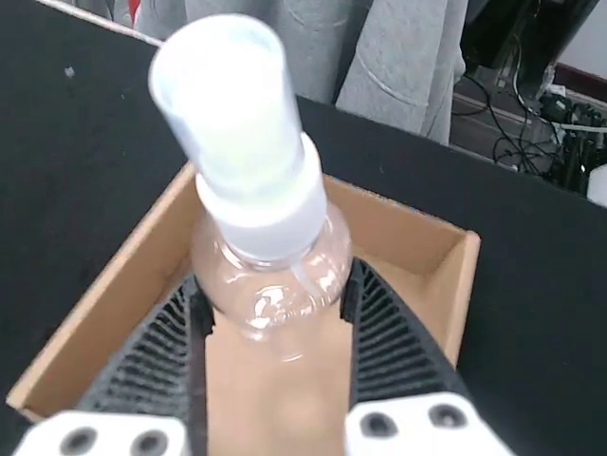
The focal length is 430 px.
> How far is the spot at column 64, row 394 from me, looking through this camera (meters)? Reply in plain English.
The range from the camera to the spot at column 64, row 394 is 0.180 m.
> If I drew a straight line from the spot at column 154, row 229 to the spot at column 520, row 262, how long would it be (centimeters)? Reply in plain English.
The spot at column 520, row 262 lies at a distance from the spot at column 154, row 229 of about 22.0 cm.
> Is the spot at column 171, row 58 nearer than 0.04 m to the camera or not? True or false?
false
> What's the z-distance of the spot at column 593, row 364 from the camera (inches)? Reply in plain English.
Looking through the camera, the spot at column 593, row 364 is about 9.4 in away.
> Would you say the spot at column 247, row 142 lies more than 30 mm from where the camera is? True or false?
true
